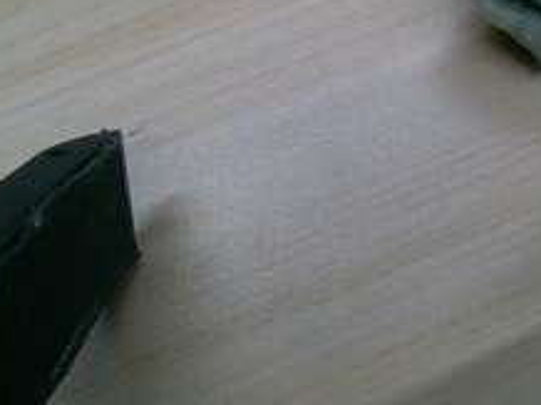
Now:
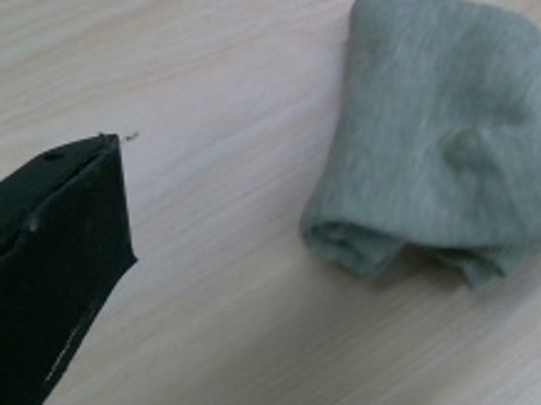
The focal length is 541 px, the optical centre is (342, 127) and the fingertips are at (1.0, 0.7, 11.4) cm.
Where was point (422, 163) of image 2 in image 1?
out of view
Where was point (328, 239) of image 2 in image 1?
out of view
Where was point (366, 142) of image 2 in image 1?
out of view
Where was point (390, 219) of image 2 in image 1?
out of view
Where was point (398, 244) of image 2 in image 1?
out of view
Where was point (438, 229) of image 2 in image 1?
out of view
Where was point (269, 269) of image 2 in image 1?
[411, 49]
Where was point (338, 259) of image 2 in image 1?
[519, 26]
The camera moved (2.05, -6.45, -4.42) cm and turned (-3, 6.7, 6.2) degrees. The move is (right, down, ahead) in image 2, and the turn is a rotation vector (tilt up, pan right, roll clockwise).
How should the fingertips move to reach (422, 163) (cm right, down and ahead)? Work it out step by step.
In image 1: out of view, so can't triangulate
Depth by eye ≈ 14.6 cm
Right of the camera = (x − centre x) × depth ÷ focal length = (422 − 342) × 14.6 ÷ 541 = 2.2 cm
Down from the camera = (y − centre y) × depth ÷ focal length = (163 − 127) × 14.6 ÷ 541 = 1.0 cm
Offset = (right, down, depth) − fingertips = (2.2, 1.0, 14.6) − (1.0, 0.7, 11.4) = (1.2, 0.3, 3.2) cm
Is that point where the fingertips would close? no
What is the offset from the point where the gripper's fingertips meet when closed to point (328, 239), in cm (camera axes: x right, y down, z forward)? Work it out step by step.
In image 1: out of view, so can't triangulate
Depth by eye ≈ 15.1 cm
Right of the camera = (x − centre x) × depth ÷ focal length = (328 − 342) × 15.1 ÷ 541 = -0.4 cm
Down from the camera = (y − centre y) × depth ÷ focal length = (239 − 127) × 15.1 ÷ 541 = 3.1 cm
Offset = (right, down, depth) − fingertips = (-0.4, 3.1, 15.1) − (1.0, 0.7, 11.4) = (-1.4, 2.4, 3.7) cm
Is that point where the fingertips would close? no
